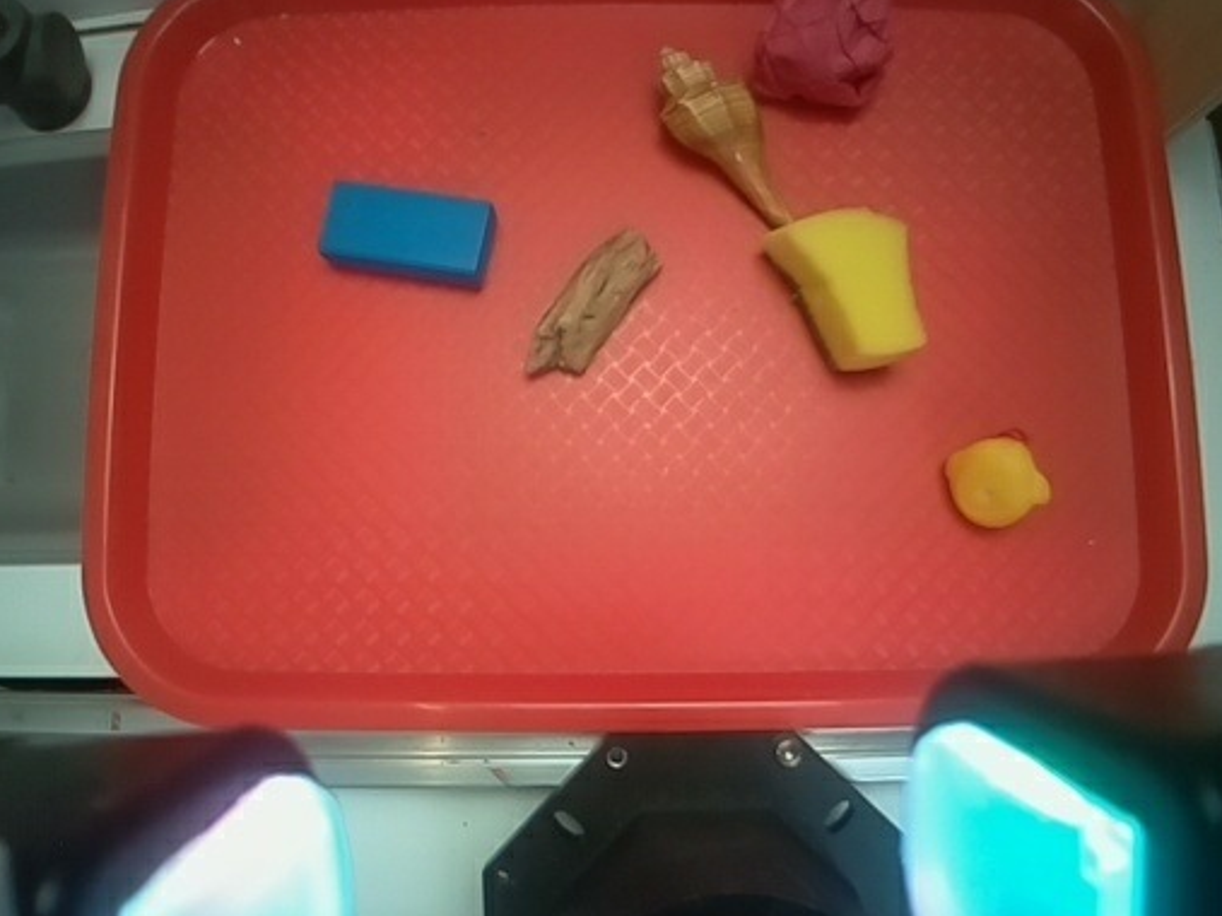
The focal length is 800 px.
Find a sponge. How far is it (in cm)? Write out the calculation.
Location: (382, 227)
Opposite edges: (326, 220), (490, 246)
Size in the image = √((490 − 326)² + (246 − 220)²) = 166 px
Actual size ≈ 6.3 cm
Distance from the camera = focal length × actual size / size in the image = 800 × 6.3 / 166 = 30.4 cm
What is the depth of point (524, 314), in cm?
30.4
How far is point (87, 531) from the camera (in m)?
0.290
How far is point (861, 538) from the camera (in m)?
0.298
